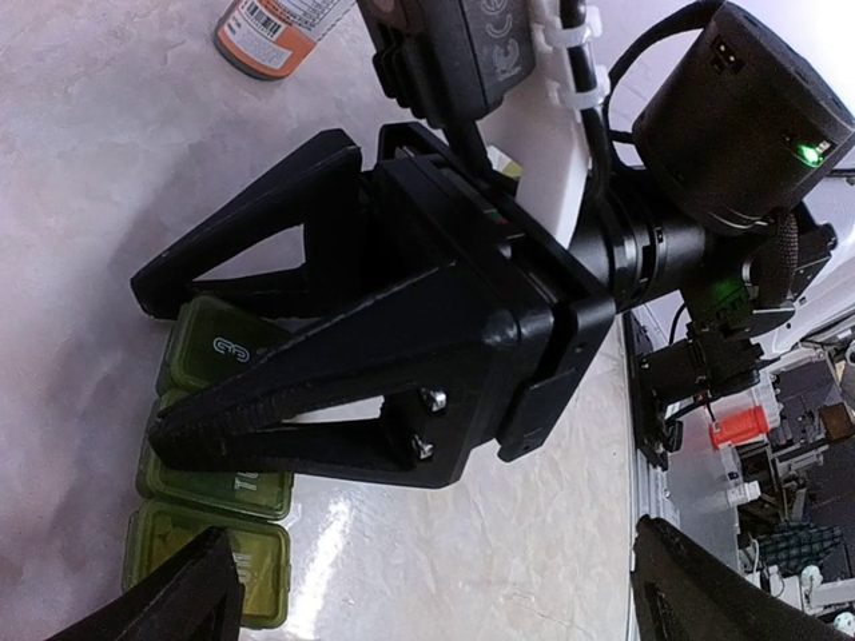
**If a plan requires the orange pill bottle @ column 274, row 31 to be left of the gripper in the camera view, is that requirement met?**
Yes

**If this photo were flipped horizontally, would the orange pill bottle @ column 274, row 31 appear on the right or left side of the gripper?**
Right

